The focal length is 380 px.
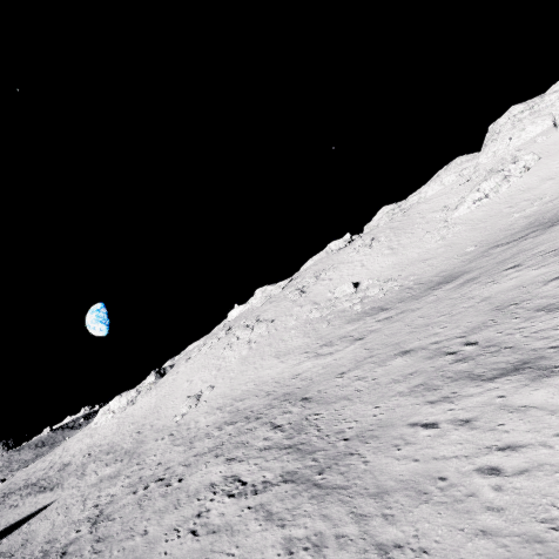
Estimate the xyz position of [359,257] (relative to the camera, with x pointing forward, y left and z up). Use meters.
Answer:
(53.50, -11.27, 2.81)

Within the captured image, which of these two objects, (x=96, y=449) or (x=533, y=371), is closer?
(x=533, y=371)

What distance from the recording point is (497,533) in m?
8.54

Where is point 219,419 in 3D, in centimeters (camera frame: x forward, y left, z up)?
(3026, 501, -1170)

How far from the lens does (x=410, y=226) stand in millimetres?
54540

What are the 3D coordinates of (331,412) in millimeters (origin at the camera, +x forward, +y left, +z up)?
(18954, -2664, -6898)

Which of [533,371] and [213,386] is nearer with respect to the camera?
[533,371]

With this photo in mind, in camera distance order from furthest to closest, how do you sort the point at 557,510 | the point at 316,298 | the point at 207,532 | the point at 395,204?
the point at 395,204 → the point at 316,298 → the point at 207,532 → the point at 557,510

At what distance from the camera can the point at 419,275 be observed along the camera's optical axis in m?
39.3

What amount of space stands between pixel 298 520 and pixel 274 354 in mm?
27179

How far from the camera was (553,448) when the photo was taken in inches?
398

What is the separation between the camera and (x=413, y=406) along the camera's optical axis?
614 inches

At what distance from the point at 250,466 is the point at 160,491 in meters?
7.21

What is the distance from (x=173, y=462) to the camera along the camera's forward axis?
25.9 meters

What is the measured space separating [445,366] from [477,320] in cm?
465

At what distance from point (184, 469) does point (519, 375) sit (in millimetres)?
18989

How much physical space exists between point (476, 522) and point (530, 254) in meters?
22.0

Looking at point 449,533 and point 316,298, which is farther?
point 316,298

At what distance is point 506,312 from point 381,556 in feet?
46.9

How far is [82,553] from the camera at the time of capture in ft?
58.7

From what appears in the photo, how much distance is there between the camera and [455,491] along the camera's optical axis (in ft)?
33.9

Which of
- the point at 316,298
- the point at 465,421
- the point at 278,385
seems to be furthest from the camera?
the point at 316,298

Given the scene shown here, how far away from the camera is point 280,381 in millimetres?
31023
